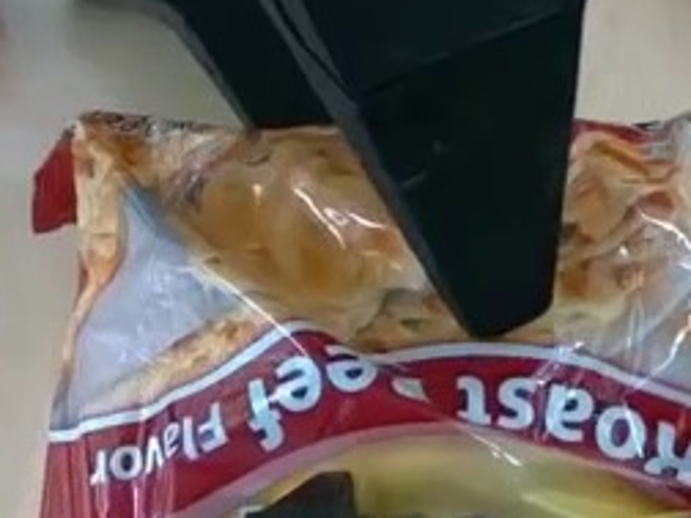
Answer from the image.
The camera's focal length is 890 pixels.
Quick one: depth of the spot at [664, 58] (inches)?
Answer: Its depth is about 7.0in.
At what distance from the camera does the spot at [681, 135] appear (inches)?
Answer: Its depth is about 4.5in.
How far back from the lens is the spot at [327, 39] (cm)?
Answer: About 8.4cm from the camera.
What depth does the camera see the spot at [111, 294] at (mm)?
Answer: Roughly 121mm from the viewpoint.
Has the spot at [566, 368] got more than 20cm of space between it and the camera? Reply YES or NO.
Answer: NO
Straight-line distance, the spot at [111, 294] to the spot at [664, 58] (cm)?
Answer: It's about 11.9cm.
